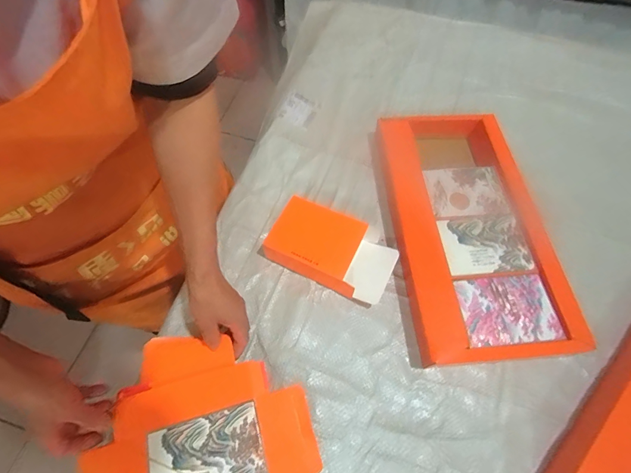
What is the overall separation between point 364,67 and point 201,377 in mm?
703

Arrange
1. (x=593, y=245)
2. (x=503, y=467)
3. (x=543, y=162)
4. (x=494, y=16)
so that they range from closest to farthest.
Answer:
(x=503, y=467)
(x=593, y=245)
(x=543, y=162)
(x=494, y=16)

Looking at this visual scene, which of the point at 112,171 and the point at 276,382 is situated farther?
the point at 276,382

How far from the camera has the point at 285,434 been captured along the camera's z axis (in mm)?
412

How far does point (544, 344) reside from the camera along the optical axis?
0.45 m

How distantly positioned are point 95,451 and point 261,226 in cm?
35.9

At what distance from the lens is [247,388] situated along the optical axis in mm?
430

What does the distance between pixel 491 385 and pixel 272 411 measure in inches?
11.71

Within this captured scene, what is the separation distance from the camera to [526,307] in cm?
47.6

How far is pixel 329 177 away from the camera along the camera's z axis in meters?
0.63

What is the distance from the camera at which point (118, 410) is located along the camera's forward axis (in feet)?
1.37

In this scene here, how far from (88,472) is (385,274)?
43.2 centimetres

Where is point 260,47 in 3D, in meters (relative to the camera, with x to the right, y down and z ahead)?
(-0.240, -0.826, 1.524)

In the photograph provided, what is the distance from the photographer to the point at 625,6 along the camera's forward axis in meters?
1.07

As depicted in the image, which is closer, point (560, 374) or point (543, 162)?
point (560, 374)

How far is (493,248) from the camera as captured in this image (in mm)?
516

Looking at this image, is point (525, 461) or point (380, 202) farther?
point (380, 202)

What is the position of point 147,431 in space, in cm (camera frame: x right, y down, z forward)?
(-19.7, 22.8, 40.9)

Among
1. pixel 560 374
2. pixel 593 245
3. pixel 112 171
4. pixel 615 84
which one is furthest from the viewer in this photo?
pixel 615 84

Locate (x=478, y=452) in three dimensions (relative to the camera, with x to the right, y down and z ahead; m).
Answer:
(0.202, 0.268, 0.432)

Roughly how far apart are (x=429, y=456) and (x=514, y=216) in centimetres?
36.7

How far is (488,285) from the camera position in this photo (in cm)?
49.0
